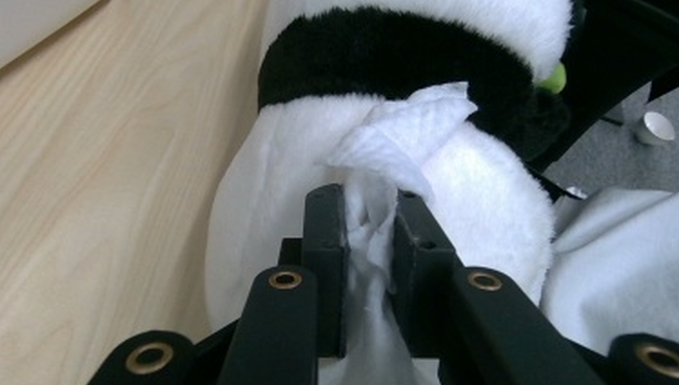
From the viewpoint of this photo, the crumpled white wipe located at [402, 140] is 100 mm away.
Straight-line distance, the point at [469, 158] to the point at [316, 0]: 90 mm.
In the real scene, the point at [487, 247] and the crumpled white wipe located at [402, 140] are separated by 38 mm, point to point.
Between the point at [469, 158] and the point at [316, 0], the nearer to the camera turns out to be the point at [469, 158].
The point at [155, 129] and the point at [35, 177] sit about 65 mm from each other.
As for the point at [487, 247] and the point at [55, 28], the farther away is the point at [55, 28].
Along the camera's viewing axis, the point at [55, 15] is 223 mm out.
